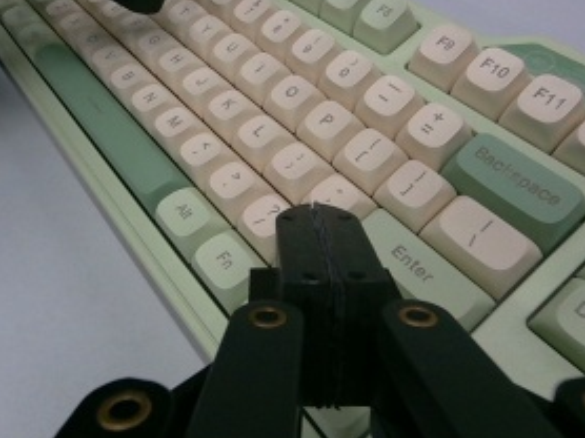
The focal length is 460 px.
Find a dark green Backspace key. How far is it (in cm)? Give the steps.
Position in the image: (518, 175)
Opposite edges: (461, 147), (573, 231)
Span in the image = sqrt((573 - 461)**2 + (231 - 147)**2) = 140 px
Actual span ~ 3.6 cm
Distance = focal length * actual span / span in the image = 460 * 3.6 / 140 = 11.8 cm
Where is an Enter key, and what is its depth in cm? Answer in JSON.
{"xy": [411, 264], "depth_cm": 12.3}
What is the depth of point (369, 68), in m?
0.156
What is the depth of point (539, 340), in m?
0.111
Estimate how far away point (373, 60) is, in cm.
16.8
